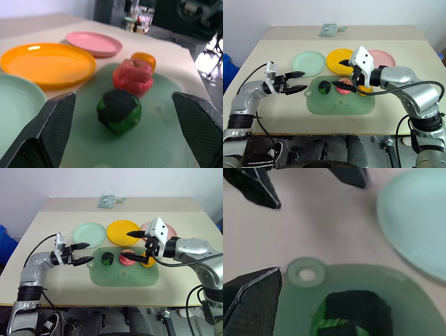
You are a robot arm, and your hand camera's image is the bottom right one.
[request] What's the z-distance of the spot at (436, 255) from the camera?
[reply] Close to 34.5 cm.
[request] From the spot at (399, 293), how far is the spot at (436, 255)?
[reply] Just about 6.8 cm.
[request] how far between the spot at (404, 282) and the spot at (430, 212)
[reply] About 11.9 cm, straight-line.
[request] Find the distance between the spot at (258, 280) and the spot at (387, 326).
[reply] Roughly 17.7 cm.
[request] So which is further, the spot at (404, 282) or the spot at (430, 212)?
[reply] The spot at (430, 212) sits farther back.
